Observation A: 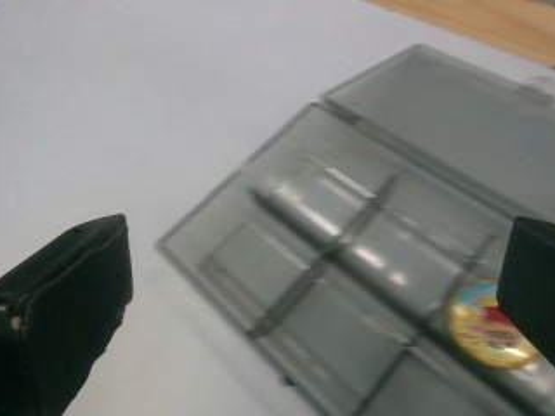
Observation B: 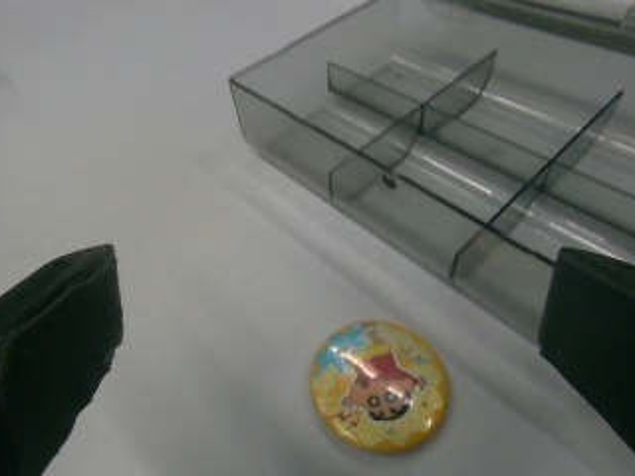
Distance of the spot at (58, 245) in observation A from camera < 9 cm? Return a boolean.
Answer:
true
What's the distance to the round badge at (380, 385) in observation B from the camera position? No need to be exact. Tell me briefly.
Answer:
14 cm from the camera.
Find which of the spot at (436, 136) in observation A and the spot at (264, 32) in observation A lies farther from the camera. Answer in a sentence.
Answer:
It's the spot at (264, 32) in observation A.
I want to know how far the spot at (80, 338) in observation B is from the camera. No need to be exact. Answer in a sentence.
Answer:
It's about 7 cm away.
